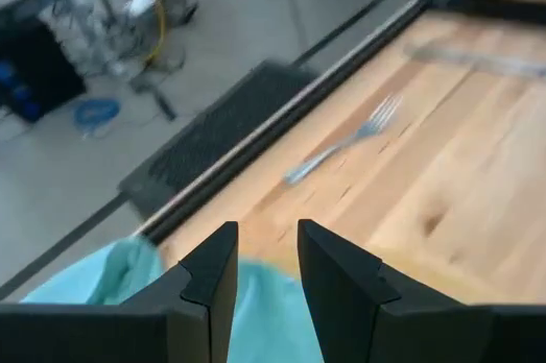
How far in the gripper's pointing direction does the silver fork @ (374, 126) lie beyond the fingertips?
~0.367 meters.
How far is it from the fingertips to the cloth @ (274, 338)?
~0.216 meters.
how far sideways is the silver fork @ (374, 126) from the tool tip
Right 0.176 meters.
